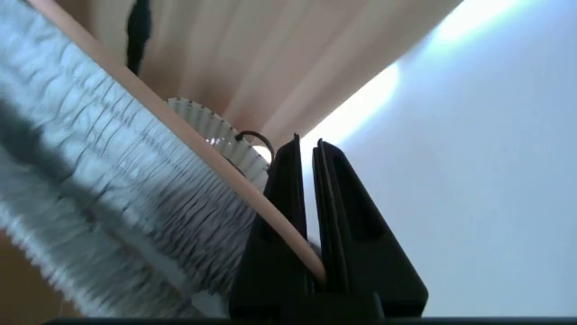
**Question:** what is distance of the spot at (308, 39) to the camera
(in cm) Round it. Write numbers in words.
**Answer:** eighty-four centimetres

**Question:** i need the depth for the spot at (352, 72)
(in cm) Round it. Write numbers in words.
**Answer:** ninety-six centimetres

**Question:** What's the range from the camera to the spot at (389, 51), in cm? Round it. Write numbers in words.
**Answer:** eighty-seven centimetres

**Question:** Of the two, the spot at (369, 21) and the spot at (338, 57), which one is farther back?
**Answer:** the spot at (338, 57)

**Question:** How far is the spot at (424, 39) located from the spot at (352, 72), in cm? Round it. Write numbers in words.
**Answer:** twenty-three centimetres

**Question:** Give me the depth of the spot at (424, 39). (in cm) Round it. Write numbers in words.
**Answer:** eighty-two centimetres

